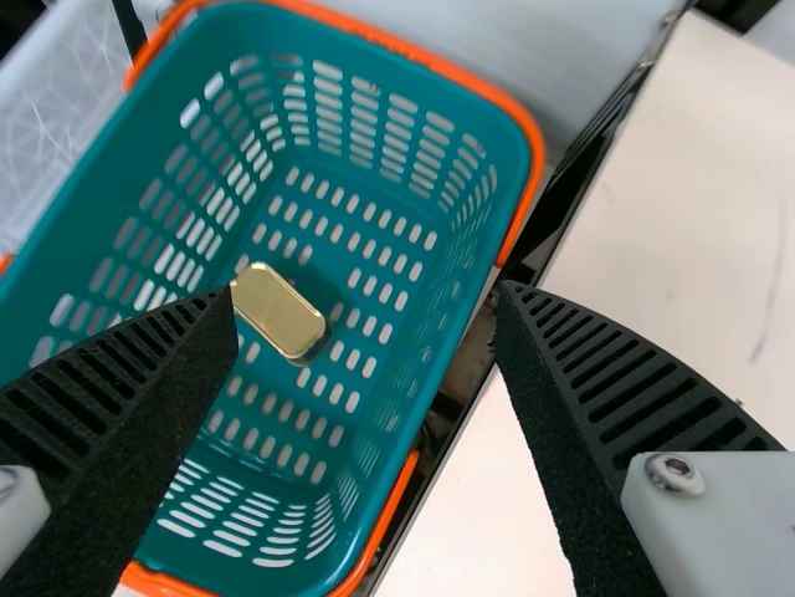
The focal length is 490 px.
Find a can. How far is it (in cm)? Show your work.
Position in the image: (280, 311)
Edges: (259, 334), (298, 292)
Size in the image = sqrt((298 - 259)**2 + (334 - 292)**2) = 57 px
True size ~ 5.1 cm
Distance = focal length * true size / size in the image = 490 * 5.1 / 57 = 43.8 cm
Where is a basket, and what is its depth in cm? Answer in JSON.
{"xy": [225, 32], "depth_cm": 34.0}
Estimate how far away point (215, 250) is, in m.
0.465
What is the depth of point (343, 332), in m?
0.484
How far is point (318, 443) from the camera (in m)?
0.462
